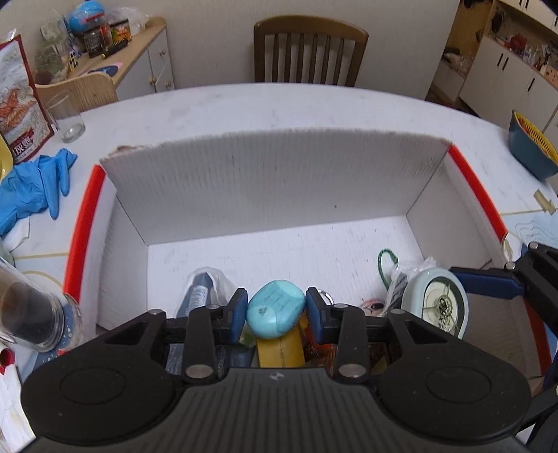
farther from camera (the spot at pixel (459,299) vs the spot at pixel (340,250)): The spot at pixel (340,250)
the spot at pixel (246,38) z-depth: 81.7 centimetres
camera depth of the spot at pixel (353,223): 25.6 centimetres
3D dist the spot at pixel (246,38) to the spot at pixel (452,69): 241.5 centimetres
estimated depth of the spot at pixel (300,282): 22.1 centimetres
